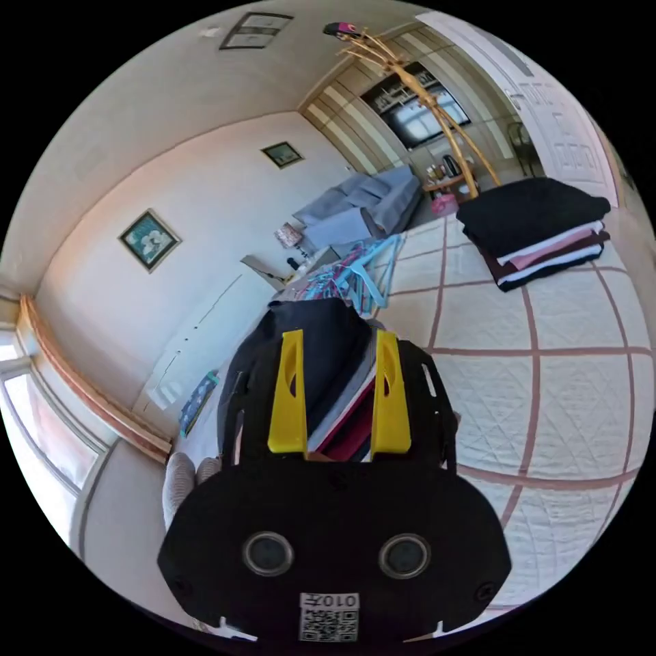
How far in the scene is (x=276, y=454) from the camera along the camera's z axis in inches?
2.35

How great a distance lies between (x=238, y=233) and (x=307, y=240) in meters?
0.799

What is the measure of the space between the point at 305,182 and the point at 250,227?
1.169 metres

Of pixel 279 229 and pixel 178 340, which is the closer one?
pixel 178 340

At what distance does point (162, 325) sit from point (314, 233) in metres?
1.856

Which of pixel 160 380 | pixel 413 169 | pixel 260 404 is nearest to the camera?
pixel 260 404

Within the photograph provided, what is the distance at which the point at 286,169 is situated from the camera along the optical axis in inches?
81.60

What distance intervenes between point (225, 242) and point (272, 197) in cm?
89.1

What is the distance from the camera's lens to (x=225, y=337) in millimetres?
1769

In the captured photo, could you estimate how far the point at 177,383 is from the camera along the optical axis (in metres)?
1.491

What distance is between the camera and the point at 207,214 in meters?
1.593

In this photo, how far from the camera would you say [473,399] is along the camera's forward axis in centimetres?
23.8

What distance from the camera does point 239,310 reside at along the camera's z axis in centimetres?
184.4

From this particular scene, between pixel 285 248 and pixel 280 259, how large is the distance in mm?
147

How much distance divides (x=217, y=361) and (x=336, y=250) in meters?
1.712

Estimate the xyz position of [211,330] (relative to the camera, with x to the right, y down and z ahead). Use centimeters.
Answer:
(-117.9, -4.4, 169.3)

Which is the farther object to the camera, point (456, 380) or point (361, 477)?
point (456, 380)

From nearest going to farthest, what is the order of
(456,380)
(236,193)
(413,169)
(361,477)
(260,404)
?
(361,477) < (260,404) < (456,380) < (236,193) < (413,169)

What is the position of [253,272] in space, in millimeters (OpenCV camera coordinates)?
(-824, -659, 1894)

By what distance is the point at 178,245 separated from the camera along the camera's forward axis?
1.462 m

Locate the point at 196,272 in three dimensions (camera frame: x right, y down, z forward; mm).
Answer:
(-1347, -627, 1595)

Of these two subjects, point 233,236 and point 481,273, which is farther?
point 233,236

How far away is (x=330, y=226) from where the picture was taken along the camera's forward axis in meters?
1.762
